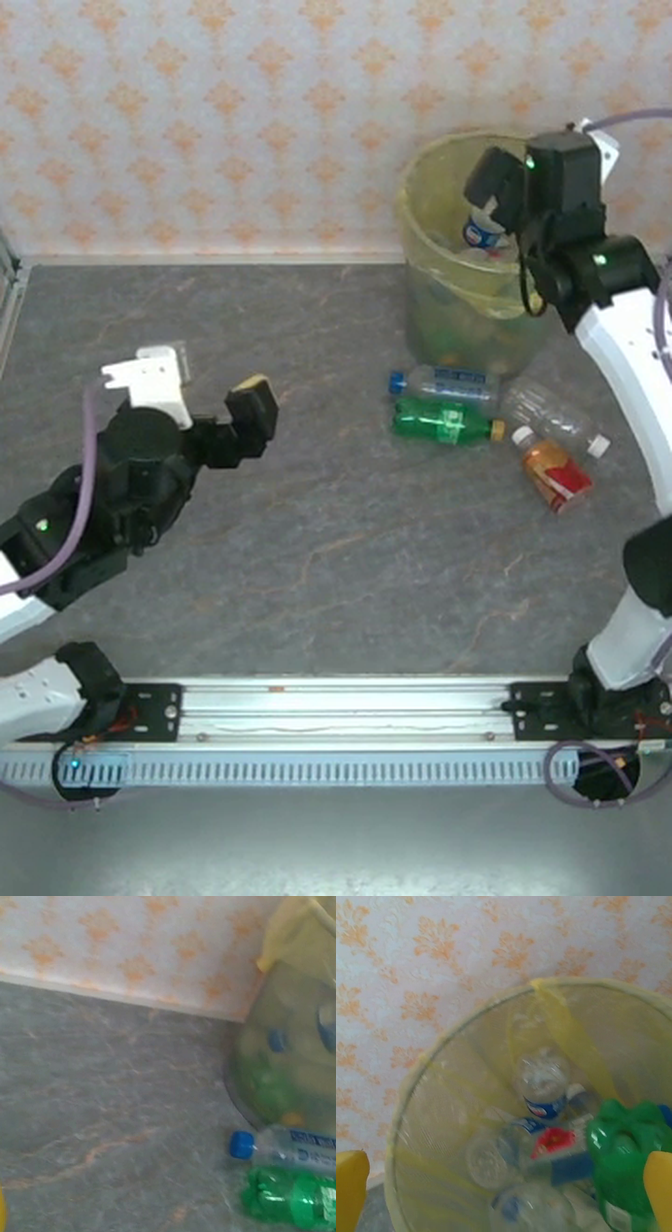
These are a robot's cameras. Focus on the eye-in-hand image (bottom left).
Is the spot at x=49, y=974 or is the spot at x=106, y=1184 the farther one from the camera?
spot at x=49, y=974
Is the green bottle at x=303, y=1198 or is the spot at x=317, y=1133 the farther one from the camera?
spot at x=317, y=1133
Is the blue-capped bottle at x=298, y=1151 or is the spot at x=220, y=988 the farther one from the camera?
spot at x=220, y=988
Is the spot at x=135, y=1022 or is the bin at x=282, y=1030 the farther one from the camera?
spot at x=135, y=1022
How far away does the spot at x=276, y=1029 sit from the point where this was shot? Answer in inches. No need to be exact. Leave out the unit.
19
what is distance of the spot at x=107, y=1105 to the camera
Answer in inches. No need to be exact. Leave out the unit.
20
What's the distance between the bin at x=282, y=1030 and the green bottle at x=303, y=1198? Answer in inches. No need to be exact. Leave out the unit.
7
